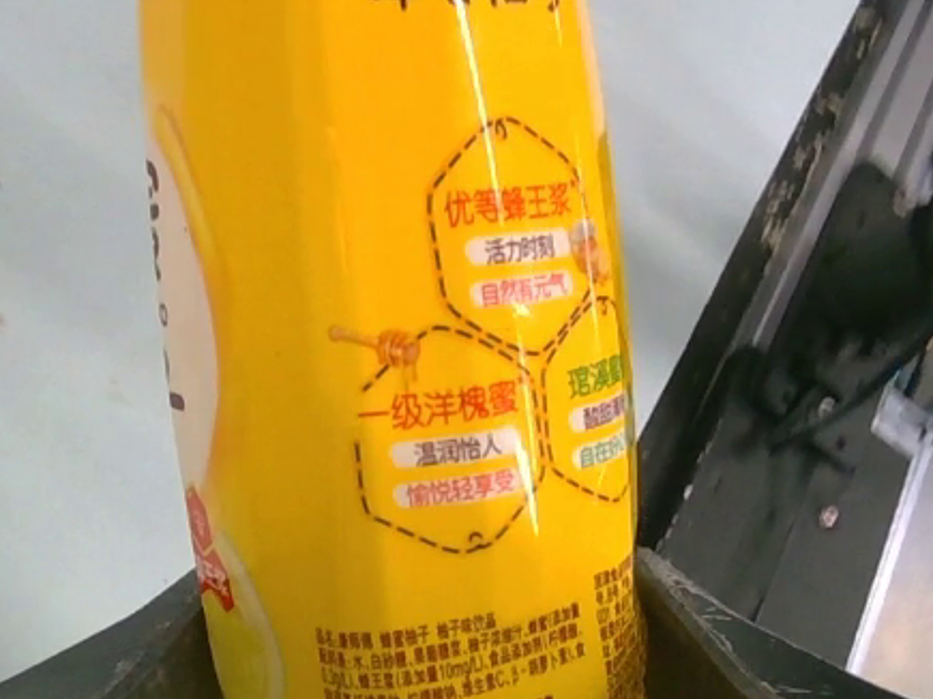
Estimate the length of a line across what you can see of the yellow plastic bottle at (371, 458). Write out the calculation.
True size ~ 5.4 cm
Edges: (183, 469), (630, 444)
Size in pixels = sqrt((630 - 183)**2 + (469 - 444)**2) = 448 px
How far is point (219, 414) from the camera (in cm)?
9.4
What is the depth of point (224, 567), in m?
0.098
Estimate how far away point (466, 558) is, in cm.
9.1
